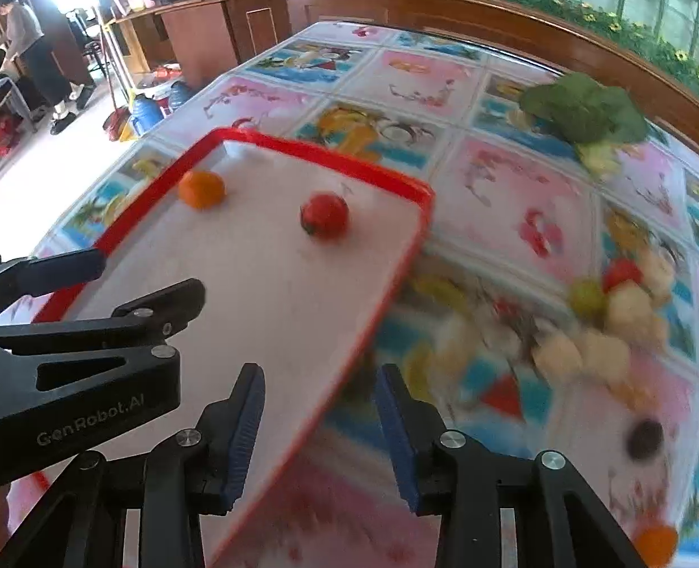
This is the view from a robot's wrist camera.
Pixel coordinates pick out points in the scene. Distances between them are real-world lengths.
- the point at (87,36) to the point at (533,149) dist: 401.2cm
- viewer distance to the point at (85,128): 186.5cm
- the point at (213,51) z distance from camera: 115.9cm
- measured depth of the point at (292,3): 100.3cm
